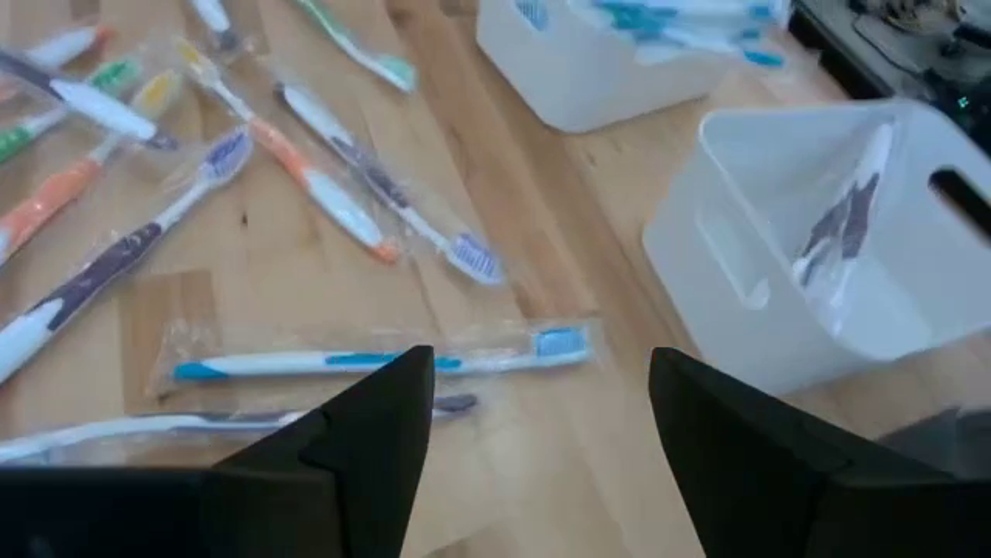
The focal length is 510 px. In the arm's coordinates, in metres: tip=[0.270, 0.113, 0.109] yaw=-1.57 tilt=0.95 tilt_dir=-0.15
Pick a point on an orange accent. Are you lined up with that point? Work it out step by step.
Orange accent: pixel (64, 186)
Spot straight below the gripper: (461, 483)
Offset right in the picture ≈ -0.197 m
Offset up in the picture ≈ 0.123 m
Picture right, in the arm's axes = (cos(yaw), sin(yaw)) = (cos(-1.57), sin(-1.57)) = (0.001, -1.000)
Picture up, in the arm's axes = (-sin(yaw), cos(yaw)) = (1.000, 0.001)
Move = offset right · picture right + offset up · picture up = -0.197 · (0.001, -1.000) + 0.123 · (1.000, 0.001) = (0.123, 0.197) m
New position = tip + move = (0.270, 0.113) + (0.123, 0.197) = (0.393, 0.310) m
Distance to move = √(0.123² + 0.197²) = 0.232 m
Lined up (within 0.02 m)? 0.232 ≥ 0.02, so no
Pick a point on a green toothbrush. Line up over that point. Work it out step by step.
Green toothbrush: pixel (115, 76)
Spot straight below the gripper: (461, 483)
Offset right in the picture ≈ -0.196 m
Offset up in the picture ≈ 0.190 m
Picture right, in the arm's axes = (cos(yaw), sin(yaw)) = (cos(-1.57), sin(-1.57)) = (0.001, -1.000)
Picture up, in the arm's axes = (-sin(yaw), cos(yaw)) = (1.000, 0.001)
Move = offset right · picture right + offset up · picture up = -0.196 · (0.001, -1.000) + 0.190 · (1.000, 0.001) = (0.190, 0.196) m
New position = tip + move = (0.270, 0.113) + (0.190, 0.196) = (0.460, 0.309) m
Distance to move = √(0.190² + 0.196²) = 0.273 m
Lined up already (within 0.02 m)? 0.273 ≥ 0.02, so no
